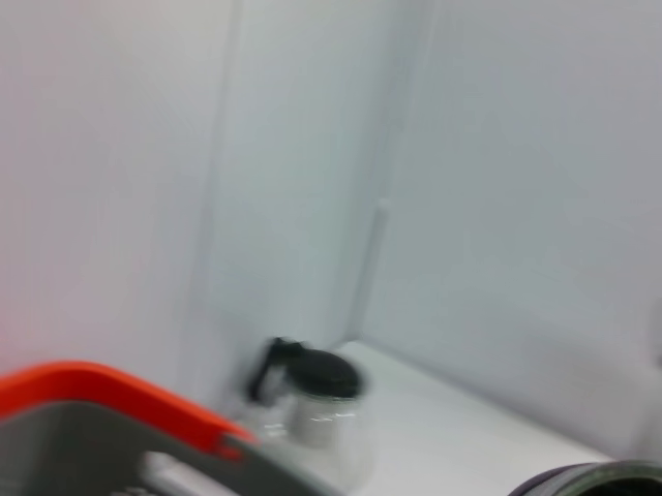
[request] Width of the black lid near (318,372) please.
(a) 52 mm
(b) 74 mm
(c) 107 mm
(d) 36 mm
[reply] b
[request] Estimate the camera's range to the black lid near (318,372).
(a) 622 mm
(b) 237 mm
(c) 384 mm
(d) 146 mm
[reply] a
